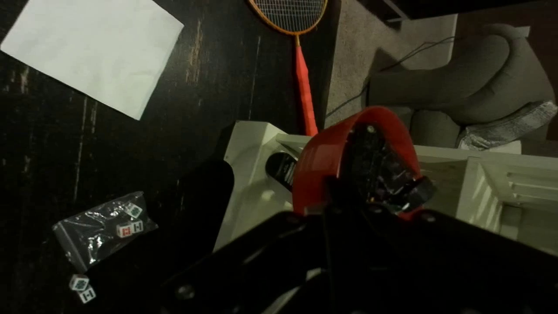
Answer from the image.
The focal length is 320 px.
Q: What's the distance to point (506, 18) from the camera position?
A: 2.33 m
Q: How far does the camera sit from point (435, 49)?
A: 2.30 m
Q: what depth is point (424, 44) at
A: 2.15 m
